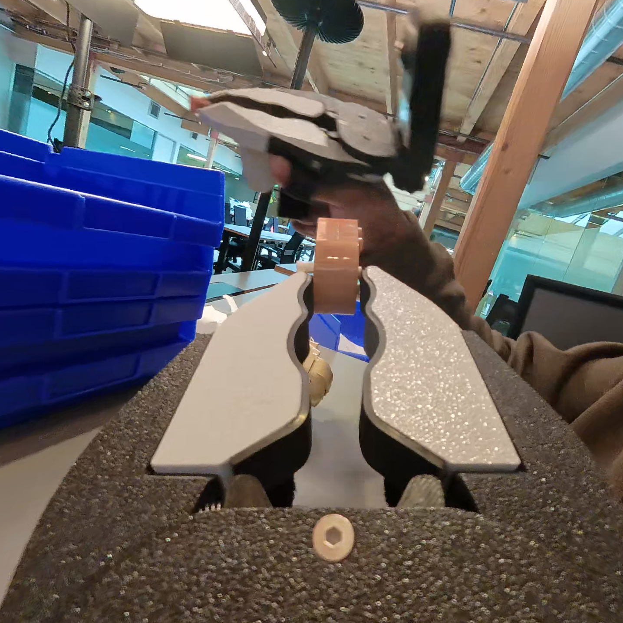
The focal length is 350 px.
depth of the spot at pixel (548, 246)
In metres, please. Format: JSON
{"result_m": 3.937}
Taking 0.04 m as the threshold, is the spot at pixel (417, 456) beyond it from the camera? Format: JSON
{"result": true}
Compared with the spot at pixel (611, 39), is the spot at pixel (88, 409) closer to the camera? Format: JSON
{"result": true}
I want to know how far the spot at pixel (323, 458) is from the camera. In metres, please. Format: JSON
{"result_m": 0.339}
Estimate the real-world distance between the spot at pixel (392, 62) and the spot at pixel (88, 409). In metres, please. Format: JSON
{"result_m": 5.115}
